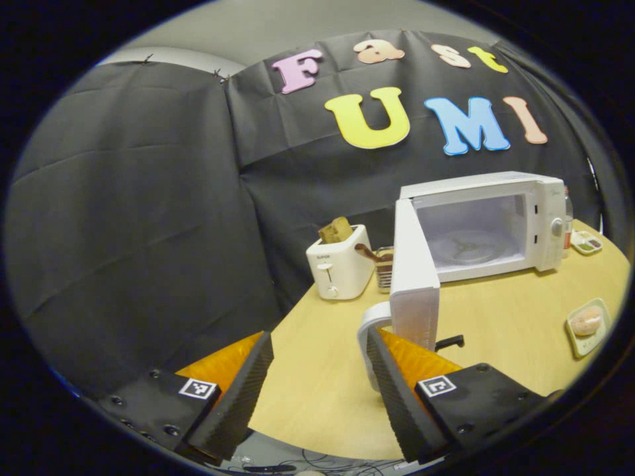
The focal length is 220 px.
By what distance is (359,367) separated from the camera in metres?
0.321

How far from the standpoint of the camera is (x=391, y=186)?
793 millimetres

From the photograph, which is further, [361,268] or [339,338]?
[361,268]

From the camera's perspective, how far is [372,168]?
0.793 meters

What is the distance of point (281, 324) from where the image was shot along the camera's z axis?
51.4 centimetres

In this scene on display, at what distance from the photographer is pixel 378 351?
0.362ft

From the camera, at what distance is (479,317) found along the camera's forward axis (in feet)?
1.042

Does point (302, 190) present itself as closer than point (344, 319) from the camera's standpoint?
No

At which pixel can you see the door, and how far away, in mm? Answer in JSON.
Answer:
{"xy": [414, 277], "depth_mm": 150}

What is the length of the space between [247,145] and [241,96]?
1.312ft

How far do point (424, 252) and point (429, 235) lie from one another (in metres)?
0.484

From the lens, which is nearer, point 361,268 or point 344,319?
point 344,319

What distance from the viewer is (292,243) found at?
0.973 meters

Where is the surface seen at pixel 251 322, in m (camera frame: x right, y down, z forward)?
(-0.293, 0.422, 0.832)

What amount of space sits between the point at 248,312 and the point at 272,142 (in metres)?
0.869

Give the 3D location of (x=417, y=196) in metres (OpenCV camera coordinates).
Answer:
(0.215, -0.104, 0.414)

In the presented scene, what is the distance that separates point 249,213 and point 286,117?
0.546m

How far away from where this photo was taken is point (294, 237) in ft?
3.142
